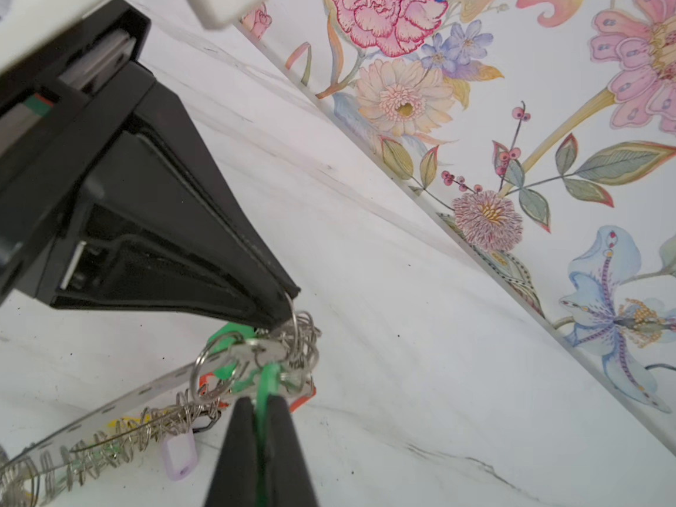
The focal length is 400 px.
Where along the depth axis is the surface at (565, 283), counting from the camera in centimeters? Answer: 58.6cm
I need to know which is nearer the camera, the surface at (144, 143) or the surface at (440, 161). Answer: The surface at (144, 143)
For this image, is the surface at (282, 133) less than 93cm away from the camera? Return a boolean. Answer: True
What depth does the camera see the surface at (430, 72) at in centimeters? Answer: 52.3cm
